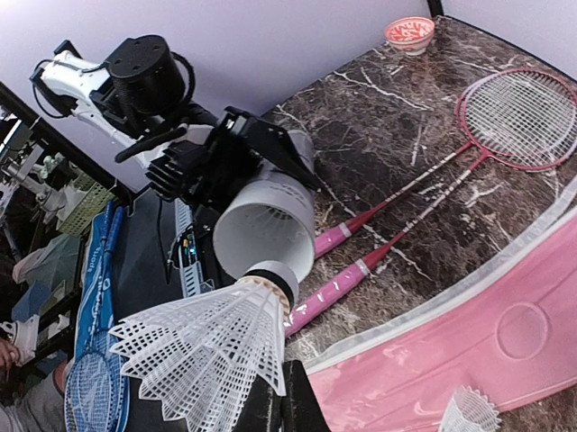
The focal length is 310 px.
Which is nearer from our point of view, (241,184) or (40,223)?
(241,184)

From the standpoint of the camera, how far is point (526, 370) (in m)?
0.231

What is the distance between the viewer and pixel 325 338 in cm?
37.7

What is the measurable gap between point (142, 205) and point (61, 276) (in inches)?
61.45

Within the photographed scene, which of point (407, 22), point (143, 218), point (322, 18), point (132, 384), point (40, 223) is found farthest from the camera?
point (40, 223)

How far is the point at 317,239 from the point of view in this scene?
1.436 ft

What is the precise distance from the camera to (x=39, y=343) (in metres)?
0.701

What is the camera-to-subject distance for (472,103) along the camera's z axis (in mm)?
437

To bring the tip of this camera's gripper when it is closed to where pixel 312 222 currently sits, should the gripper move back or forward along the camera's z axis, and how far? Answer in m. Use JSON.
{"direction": "forward", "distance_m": 0.114}

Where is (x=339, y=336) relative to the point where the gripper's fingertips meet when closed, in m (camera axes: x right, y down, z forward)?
(0.075, 0.101, 0.277)

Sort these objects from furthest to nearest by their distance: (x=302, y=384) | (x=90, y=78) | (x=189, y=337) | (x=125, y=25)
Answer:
(x=125, y=25), (x=90, y=78), (x=189, y=337), (x=302, y=384)

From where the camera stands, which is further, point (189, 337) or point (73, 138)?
point (73, 138)

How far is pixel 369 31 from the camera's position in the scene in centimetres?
68.3

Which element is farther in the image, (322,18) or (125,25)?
(322,18)

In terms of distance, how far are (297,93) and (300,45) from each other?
0.122 metres

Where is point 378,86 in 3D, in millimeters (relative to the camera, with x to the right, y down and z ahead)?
(202, -267, 577)

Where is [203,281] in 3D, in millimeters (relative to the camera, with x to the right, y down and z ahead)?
(-135, 114, 526)

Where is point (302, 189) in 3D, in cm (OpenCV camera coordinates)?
(1.8, -2.2, 24.6)

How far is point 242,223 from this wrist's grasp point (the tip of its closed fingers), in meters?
0.119

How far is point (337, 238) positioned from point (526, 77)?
0.473 meters

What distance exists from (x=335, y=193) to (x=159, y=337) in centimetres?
41.0

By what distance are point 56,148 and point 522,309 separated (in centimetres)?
95.3

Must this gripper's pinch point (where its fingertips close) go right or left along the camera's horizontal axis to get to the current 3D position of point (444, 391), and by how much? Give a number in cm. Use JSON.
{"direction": "right", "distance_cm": 17.9}

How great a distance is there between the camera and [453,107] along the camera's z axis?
1.506 ft

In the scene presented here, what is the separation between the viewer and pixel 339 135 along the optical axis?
55.8 cm

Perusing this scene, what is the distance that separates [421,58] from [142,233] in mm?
761

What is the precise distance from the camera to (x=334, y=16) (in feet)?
2.082
